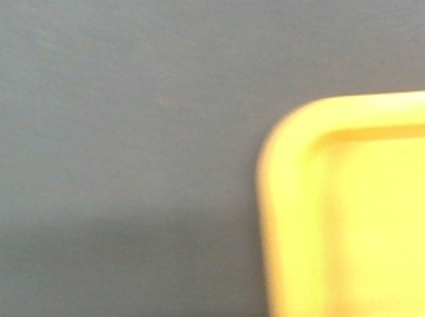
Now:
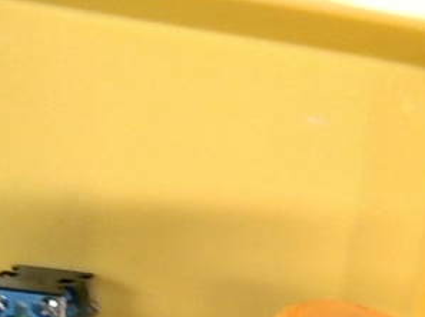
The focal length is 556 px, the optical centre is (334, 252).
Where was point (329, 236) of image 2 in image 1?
out of view
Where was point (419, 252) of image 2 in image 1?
out of view
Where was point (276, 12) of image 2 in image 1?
out of view
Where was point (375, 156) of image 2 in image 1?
out of view
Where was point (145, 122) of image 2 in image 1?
out of view
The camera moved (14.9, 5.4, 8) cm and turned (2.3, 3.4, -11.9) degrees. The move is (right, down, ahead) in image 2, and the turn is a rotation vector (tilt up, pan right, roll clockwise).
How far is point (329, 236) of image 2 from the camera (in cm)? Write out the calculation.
Match in image 1: out of view, so can't triangulate
Depth by eye ≈ 22.6 cm
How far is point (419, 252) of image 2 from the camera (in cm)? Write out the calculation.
Match in image 1: out of view, so can't triangulate
Depth by eye ≈ 22.9 cm
